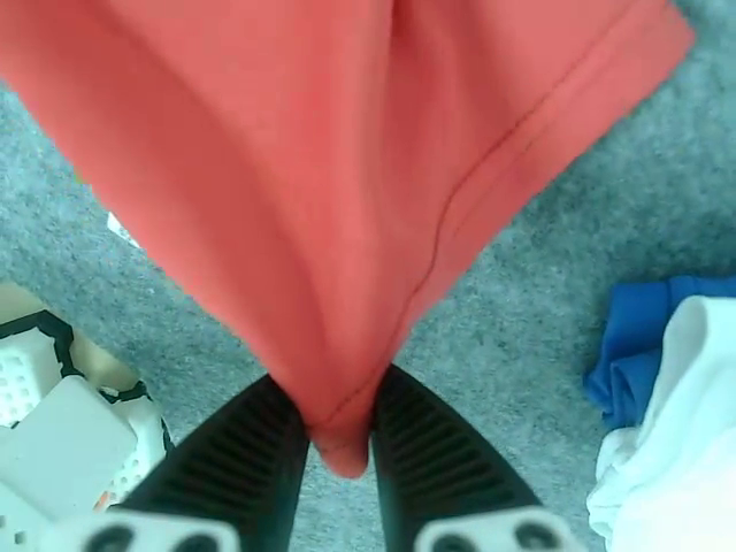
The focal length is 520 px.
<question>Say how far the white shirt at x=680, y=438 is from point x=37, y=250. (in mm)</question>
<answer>238 millimetres</answer>
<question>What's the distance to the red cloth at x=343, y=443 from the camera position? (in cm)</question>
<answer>12.2 centimetres</answer>
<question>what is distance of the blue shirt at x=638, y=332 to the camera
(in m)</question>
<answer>0.168 metres</answer>
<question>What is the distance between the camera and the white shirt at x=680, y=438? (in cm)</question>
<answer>15.0 centimetres</answer>
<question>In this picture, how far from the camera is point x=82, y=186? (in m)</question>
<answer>0.192 metres</answer>
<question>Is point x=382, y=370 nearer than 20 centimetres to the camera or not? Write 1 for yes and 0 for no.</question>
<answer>1</answer>
